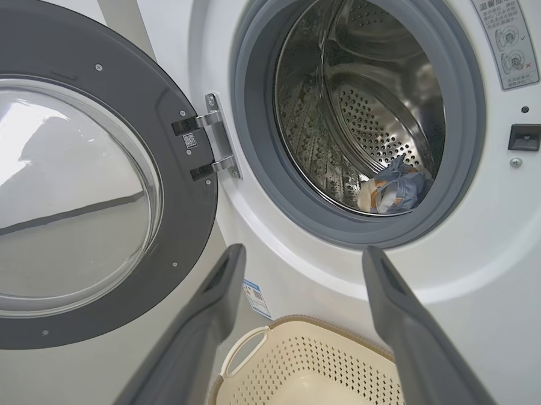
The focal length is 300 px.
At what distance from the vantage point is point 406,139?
588 mm

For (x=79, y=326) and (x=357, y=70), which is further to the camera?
(x=357, y=70)

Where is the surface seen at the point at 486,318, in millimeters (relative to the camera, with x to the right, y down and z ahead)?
(229, 123, 285)

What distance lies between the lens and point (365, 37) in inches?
21.35

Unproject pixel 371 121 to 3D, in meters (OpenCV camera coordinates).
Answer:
(0.224, -0.178, 0.626)

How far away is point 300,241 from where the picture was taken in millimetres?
481

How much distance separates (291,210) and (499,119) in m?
0.295

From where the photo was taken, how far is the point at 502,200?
246 millimetres

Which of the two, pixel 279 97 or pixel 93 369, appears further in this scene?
pixel 93 369

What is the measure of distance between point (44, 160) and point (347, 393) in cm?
57.1

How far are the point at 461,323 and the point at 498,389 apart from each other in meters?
0.100

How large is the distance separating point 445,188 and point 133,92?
0.393 m

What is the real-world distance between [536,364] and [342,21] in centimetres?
60.8

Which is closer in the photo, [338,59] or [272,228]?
[272,228]

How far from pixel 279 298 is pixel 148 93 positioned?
16.73 inches

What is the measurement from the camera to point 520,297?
9.94 inches

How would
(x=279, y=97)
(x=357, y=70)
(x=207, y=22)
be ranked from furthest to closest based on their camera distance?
(x=357, y=70) → (x=279, y=97) → (x=207, y=22)

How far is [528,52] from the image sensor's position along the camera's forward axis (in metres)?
0.190

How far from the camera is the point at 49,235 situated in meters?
0.404

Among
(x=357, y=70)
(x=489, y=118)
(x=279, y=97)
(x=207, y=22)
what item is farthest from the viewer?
(x=357, y=70)

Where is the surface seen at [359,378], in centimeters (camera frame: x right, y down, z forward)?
(14.5, 28.7, 45.8)

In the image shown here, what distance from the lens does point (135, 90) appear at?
0.396 m

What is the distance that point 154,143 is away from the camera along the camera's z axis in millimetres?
427
